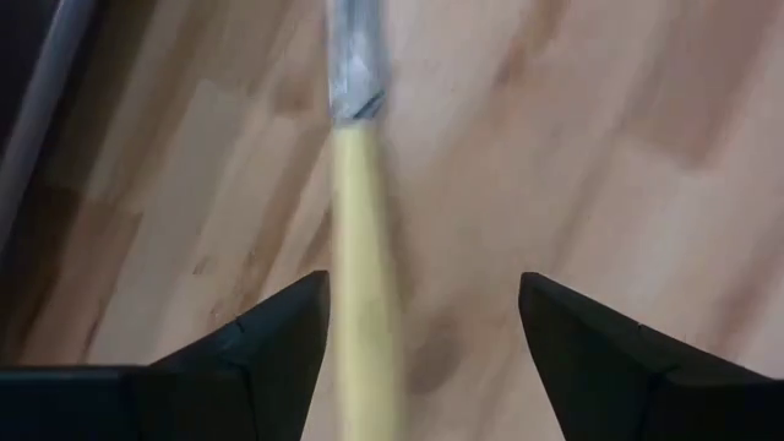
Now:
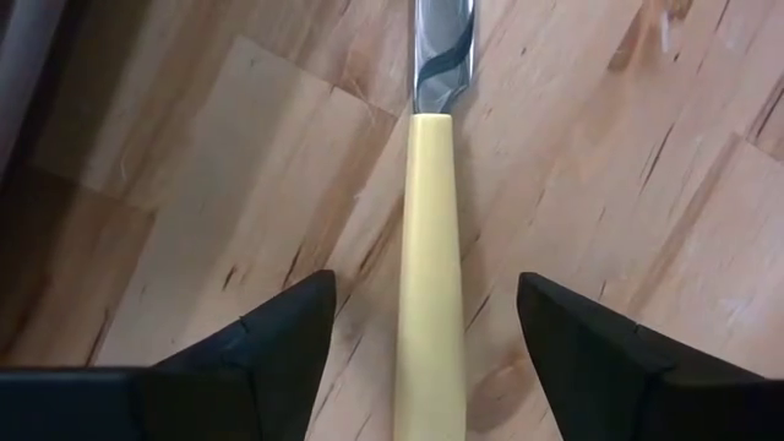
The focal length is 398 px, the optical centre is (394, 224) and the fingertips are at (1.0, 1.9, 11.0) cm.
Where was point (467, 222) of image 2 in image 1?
[392, 212]
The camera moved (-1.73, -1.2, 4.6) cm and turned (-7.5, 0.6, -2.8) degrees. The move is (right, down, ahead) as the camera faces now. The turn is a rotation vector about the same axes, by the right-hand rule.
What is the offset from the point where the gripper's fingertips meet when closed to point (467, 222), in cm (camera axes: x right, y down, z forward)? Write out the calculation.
Match in image 1: (392, 212)
Lens distortion: small
Corrected for the turn = (392, 212) rotated by (7.5, -0.6, 2.8) degrees = (390, 159)
Parallax in x = 390 − 467 = -77 px
Pixels from centre = 390 − 394 = -4 px
Depth = (focal length × move right − pixels from centre × move ahead) / parallax = (398 × (-1.73) − (-4) × 4.6) / (-77) = (-688.54 − (-18.4)) / (-77) = -670.14 / (-77) = 8.7 cm
Right of the camera = (x − centre x) × depth / focal length = (467 − 394) × 8.7 / 398 = 1.6 cm
Down from the camera = (y − centre y) × depth / focal length = (222 − 224) × 8.7 / 398 = 0.0 cm
Offset = (right, down, depth) − fingertips = (1.6, 0.0, 8.7) − (1.0, 1.9, 11.0) = (0.6, -1.9, -2.3) cm
Is that point where the fingertips would close? no
